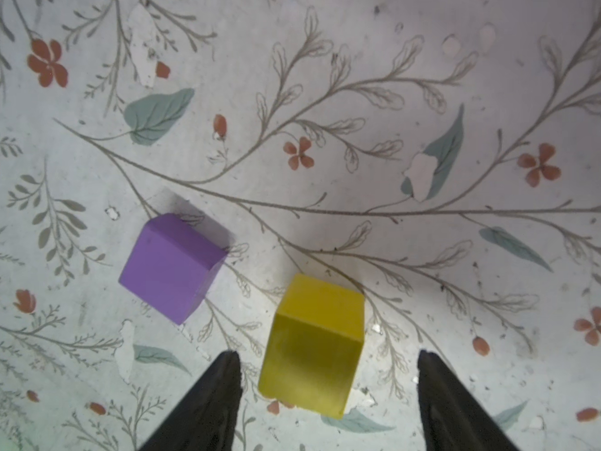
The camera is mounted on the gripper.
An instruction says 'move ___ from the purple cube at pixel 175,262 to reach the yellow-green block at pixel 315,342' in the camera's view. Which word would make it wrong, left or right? Left.
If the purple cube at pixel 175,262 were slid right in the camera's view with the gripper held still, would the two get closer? Yes.
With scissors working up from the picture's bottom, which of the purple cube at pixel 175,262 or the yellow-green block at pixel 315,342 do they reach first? The yellow-green block.
